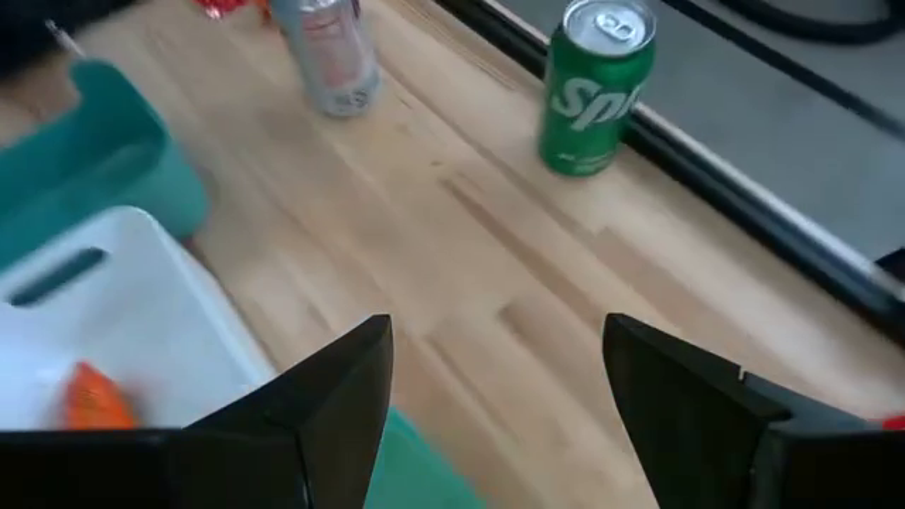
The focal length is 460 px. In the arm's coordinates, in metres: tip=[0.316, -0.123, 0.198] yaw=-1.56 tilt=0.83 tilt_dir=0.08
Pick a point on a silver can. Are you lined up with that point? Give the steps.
Silver can: pixel (331, 48)
Spot straight below the gripper: (500, 431)
Offset right in the picture ≈ -0.117 m
Offset up in the picture ≈ 0.258 m
Picture right, in the arm's axes = (cos(yaw), sin(yaw)) = (cos(-1.56), sin(-1.56)) = (0.011, -1.000)
Picture up, in the arm's axes = (-sin(yaw), cos(yaw)) = (1.000, 0.011)
Move = offset right · picture right + offset up · picture up = -0.117 · (0.011, -1.000) + 0.258 · (1.000, 0.011) = (0.257, 0.120) m
Goal = tip + move = (0.316, -0.123) + (0.257, 0.120) = (0.573, -0.003) m
Distance to move = √(0.257² + 0.120²) = 0.284 m
Lined up (within 0.02 m)? 0.284 ≥ 0.02, so no
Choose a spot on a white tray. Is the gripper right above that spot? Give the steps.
White tray: pixel (139, 317)
Spot straight below the gripper: (500, 431)
Offset right in the picture ≈ -0.259 m
Offset up in the picture ≈ 0.076 m
Picture right, in the arm's axes = (cos(yaw), sin(yaw)) = (cos(-1.56), sin(-1.56)) = (0.011, -1.000)
Picture up, in the arm's axes = (-sin(yaw), cos(yaw)) = (1.000, 0.011)
Move = offset right · picture right + offset up · picture up = -0.259 · (0.011, -1.000) + 0.076 · (1.000, 0.011) = (0.073, 0.260) m
Goal = tip + move = (0.316, -0.123) + (0.073, 0.260) = (0.389, 0.137) m
Distance to move = √(0.073² + 0.260²) = 0.270 m
Lined up (within 0.02 m)? 0.270 ≥ 0.02, so no
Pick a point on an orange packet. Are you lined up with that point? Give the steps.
Orange packet: pixel (95, 407)
Spot straight below the gripper: (500, 431)
Offset right in the picture ≈ -0.246 m
Offset up in the picture ≈ 0.009 m
Picture right, in the arm's axes = (cos(yaw), sin(yaw)) = (cos(-1.56), sin(-1.56)) = (0.011, -1.000)
Picture up, in the arm's axes = (-sin(yaw), cos(yaw)) = (1.000, 0.011)
Move = offset right · picture right + offset up · picture up = -0.246 · (0.011, -1.000) + 0.009 · (1.000, 0.011) = (0.006, 0.246) m
Goal = tip + move = (0.316, -0.123) + (0.006, 0.246) = (0.322, 0.123) m
Distance to move = √(0.006² + 0.246²) = 0.246 m
Lined up (within 0.02 m)? 0.246 ≥ 0.02, so no
